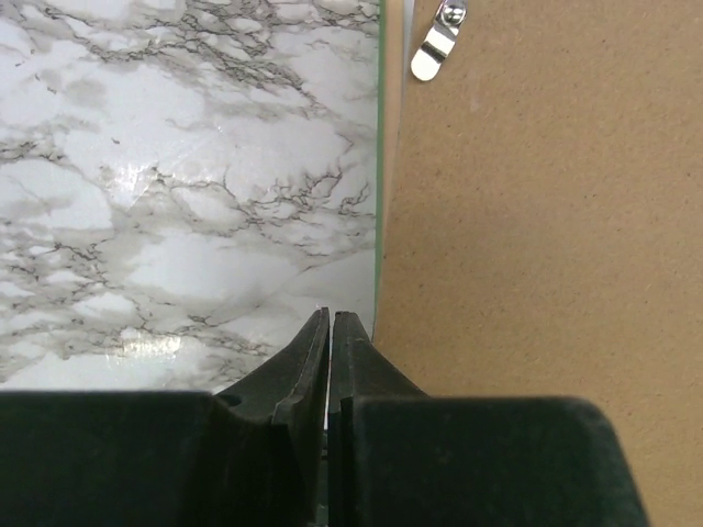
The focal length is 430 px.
Between pixel [135, 133] and pixel [425, 230], the one closer to the camera is pixel [425, 230].
Between pixel [419, 55] and pixel [174, 43], the one closer to the camera is pixel [419, 55].
Between pixel [135, 133] and pixel [425, 230], the distance is 11.3 in.
The camera sees pixel [143, 378] at a depth of 13.6 in.
